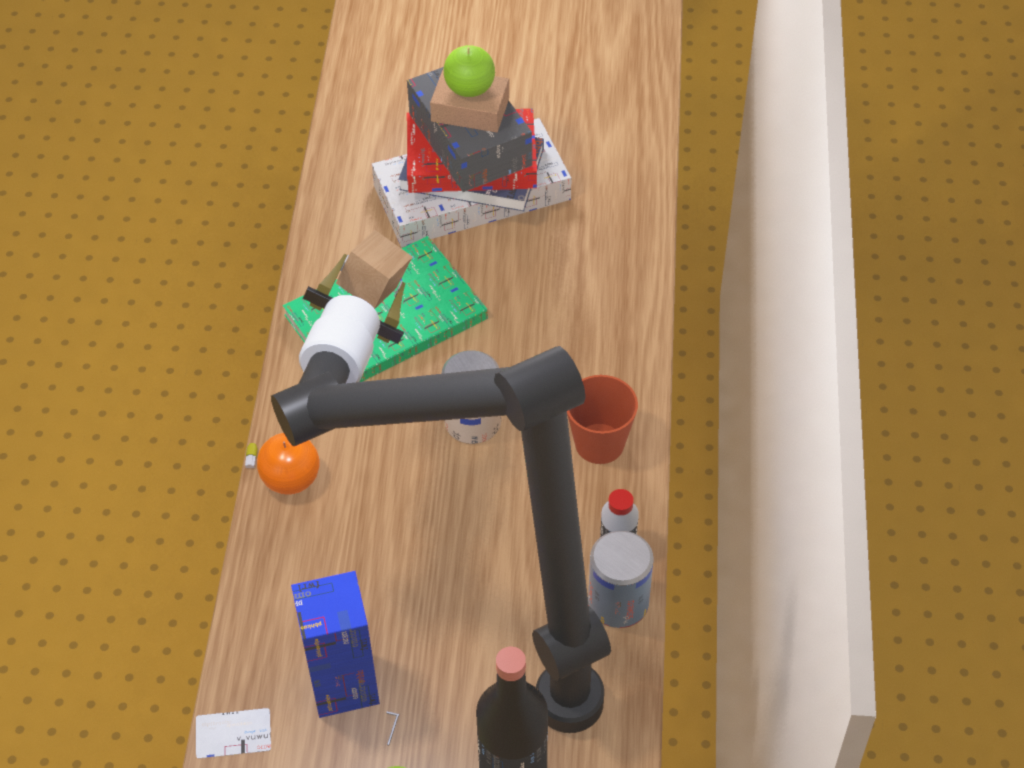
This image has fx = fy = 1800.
The actual distance between the cup at column 603, row 418 and the cube at column 374, row 269 is close to 0.42 m.
The distance between the lens and the can at column 620, row 578 is 2.08 m.
Measured in 3D, the distance from the spot at pixel column 371, row 364 to the bottle at column 512, row 718 is 0.67 m.
Looking through the camera, the spot at pixel column 424, row 327 is about 2.42 m away.
Comparing the spot at pixel column 382, row 188 with the bottle at column 512, row 718, the object at greater depth is the spot at pixel column 382, row 188.
